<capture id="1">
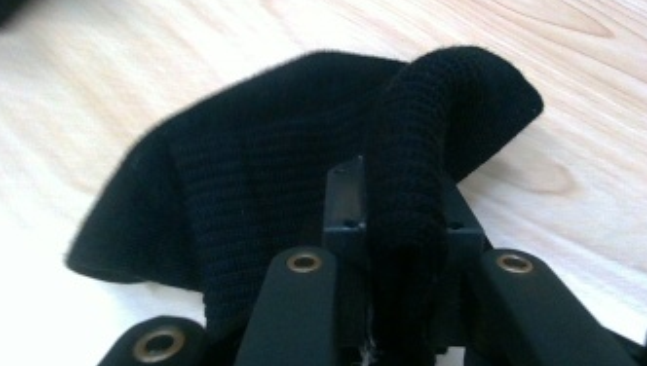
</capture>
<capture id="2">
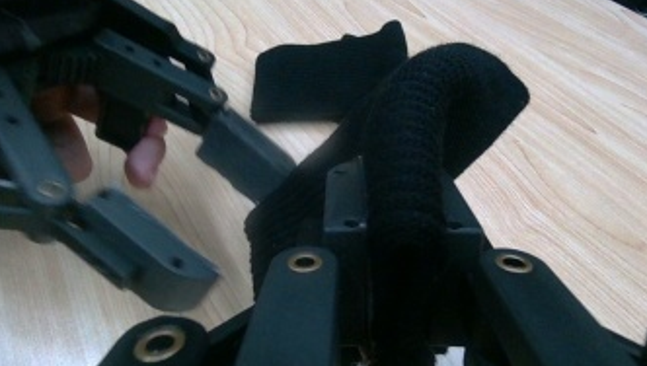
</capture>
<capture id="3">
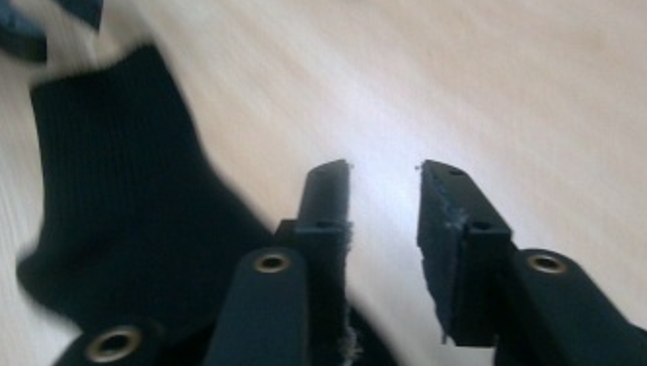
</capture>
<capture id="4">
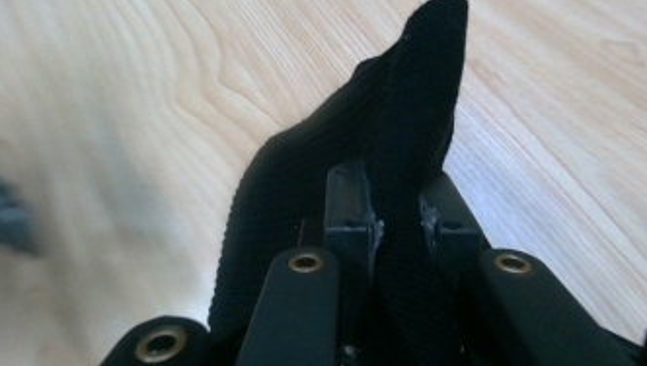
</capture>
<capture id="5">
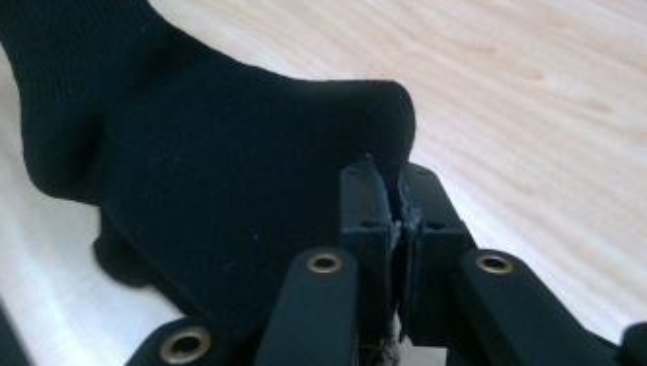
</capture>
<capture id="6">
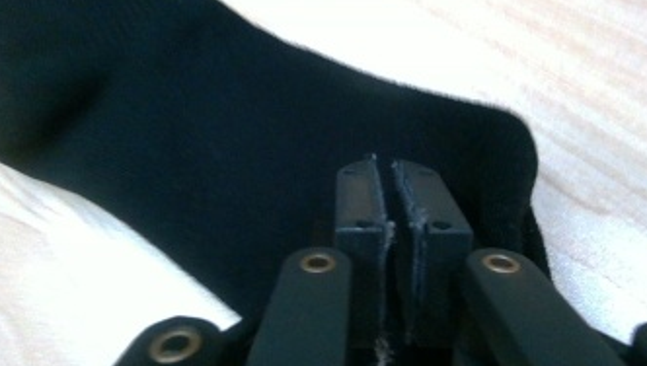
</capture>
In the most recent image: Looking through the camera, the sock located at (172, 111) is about 0.131 m away.
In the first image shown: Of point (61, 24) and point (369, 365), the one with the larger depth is point (61, 24).
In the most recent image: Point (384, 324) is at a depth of 0.080 m.
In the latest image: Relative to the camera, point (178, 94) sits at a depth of 0.134 m.
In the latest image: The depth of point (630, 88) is 0.127 m.
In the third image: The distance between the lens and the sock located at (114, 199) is 0.194 m.
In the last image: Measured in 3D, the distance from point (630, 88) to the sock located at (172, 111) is 0.142 m.
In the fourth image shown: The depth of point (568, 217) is 0.159 m.
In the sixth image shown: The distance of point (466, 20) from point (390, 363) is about 0.119 m.
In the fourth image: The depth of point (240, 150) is 0.202 m.
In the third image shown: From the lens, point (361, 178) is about 0.194 m away.
